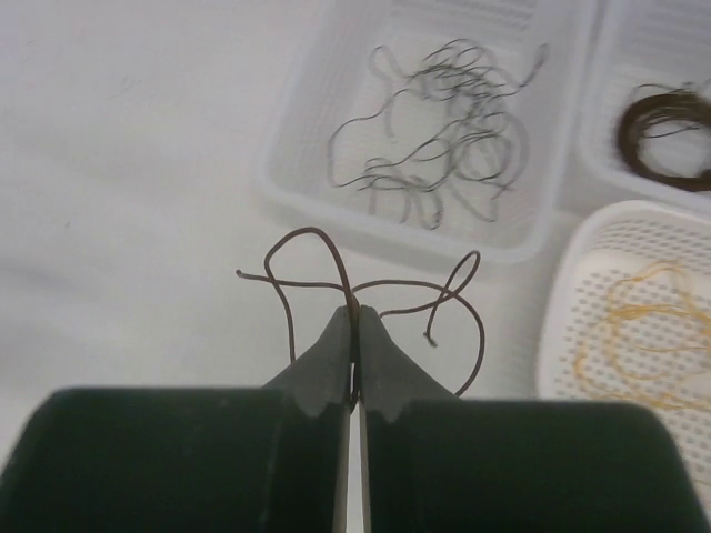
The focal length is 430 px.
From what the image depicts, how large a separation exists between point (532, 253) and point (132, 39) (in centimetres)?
59.8

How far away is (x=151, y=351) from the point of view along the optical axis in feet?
1.498

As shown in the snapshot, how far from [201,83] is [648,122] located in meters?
0.553

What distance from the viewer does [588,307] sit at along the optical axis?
1.437 feet

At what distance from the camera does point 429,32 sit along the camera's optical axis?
55.0 centimetres

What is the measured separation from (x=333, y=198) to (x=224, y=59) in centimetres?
26.4

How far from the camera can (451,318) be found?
46.1 cm

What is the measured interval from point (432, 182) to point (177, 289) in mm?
312

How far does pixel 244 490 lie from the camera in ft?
0.091

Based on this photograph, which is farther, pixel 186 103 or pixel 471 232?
pixel 186 103

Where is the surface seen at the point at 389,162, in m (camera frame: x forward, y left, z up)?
(0.500, -0.039, 0.124)

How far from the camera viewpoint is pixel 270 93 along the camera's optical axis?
0.556 metres

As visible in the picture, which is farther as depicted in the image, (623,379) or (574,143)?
(623,379)

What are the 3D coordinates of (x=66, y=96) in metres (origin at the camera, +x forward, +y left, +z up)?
(0.565, 0.384, 0.229)

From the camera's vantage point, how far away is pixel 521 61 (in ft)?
1.729

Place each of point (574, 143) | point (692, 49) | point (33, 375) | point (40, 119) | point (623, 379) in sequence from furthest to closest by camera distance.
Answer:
point (40, 119)
point (692, 49)
point (33, 375)
point (623, 379)
point (574, 143)

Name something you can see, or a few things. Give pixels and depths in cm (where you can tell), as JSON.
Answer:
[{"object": "white basket", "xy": [333, 217], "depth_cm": 37.5}, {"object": "single curly dark brown wire", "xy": [283, 280]}, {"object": "dark brown coil", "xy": [667, 128], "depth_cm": 49.6}, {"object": "oval mesh basket", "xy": [567, 333]}]

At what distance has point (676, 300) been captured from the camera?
0.435 m
